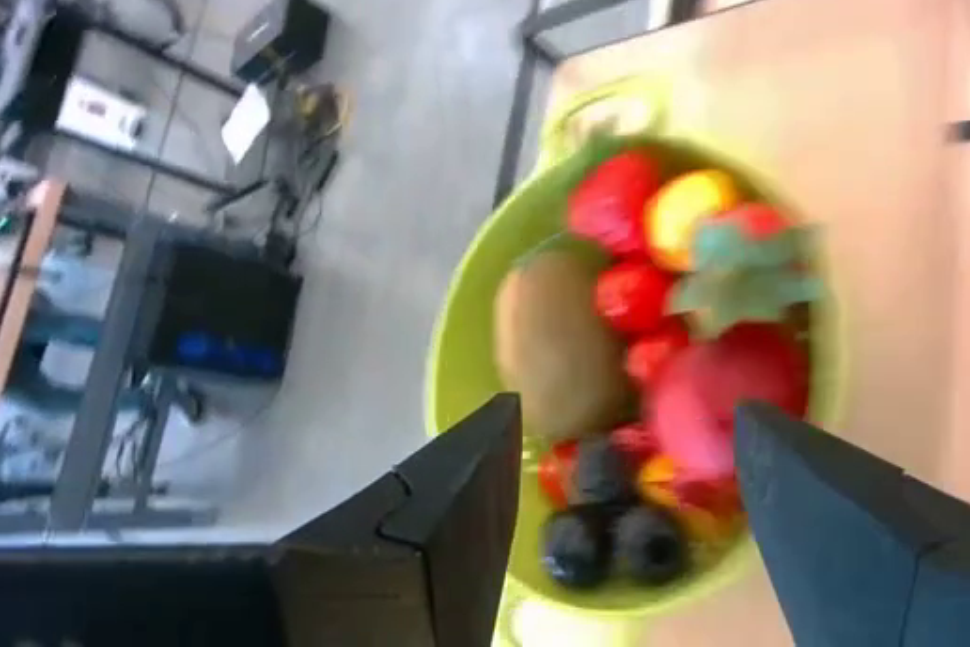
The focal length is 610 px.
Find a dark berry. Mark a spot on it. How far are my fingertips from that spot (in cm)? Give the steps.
Where the fingertips would meet: at (629, 420), depth: about 11.0 cm
Dark berry: at (653, 544), depth: about 17.0 cm
Forward = object depth - fingertip depth = 17.0 - 11.0 = 6.0 cm
Right of the fingertips: about 1.2 cm
Down from the fingertips: about 4.5 cm
Total distance = sqrt(forward^2 + right^2 + down^2) = sqrt(6.0^2 + 1.2^2 + 4.5^2) = 7.6 cm
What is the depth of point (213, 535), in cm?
259.4
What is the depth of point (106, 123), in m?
3.202
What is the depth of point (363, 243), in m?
2.374
